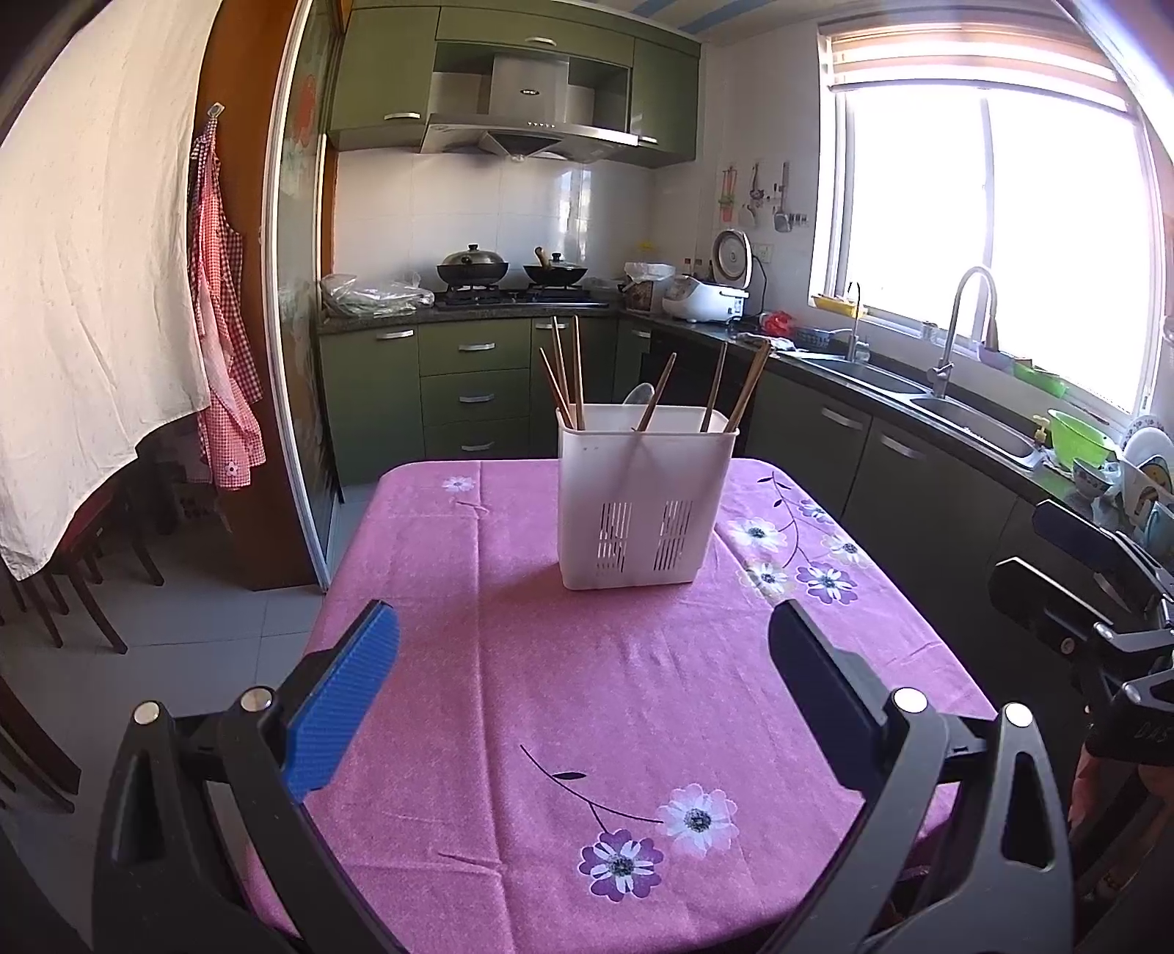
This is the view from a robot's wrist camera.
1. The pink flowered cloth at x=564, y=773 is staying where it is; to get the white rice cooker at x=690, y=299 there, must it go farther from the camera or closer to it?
Closer.
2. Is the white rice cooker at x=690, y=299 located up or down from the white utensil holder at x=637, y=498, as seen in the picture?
Up.
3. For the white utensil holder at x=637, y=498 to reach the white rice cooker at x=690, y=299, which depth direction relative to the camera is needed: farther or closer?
Farther.
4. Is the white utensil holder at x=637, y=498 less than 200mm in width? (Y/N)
Y.
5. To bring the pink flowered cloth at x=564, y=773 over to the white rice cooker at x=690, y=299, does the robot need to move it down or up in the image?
Up.
